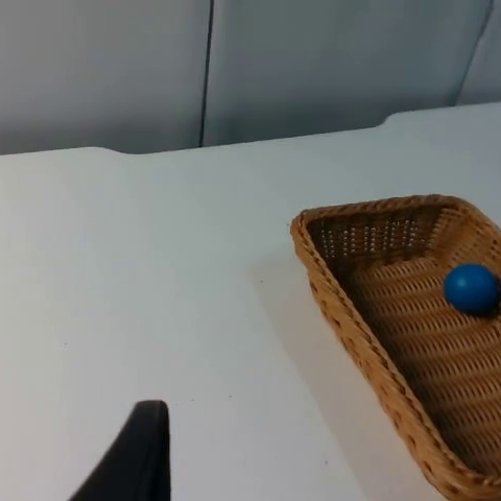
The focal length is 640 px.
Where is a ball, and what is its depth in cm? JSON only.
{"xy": [473, 289], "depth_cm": 57.0}
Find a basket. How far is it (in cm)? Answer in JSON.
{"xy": [343, 304], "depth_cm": 51.3}
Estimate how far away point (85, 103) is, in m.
0.806
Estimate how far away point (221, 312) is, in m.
0.589
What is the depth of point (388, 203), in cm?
62.0
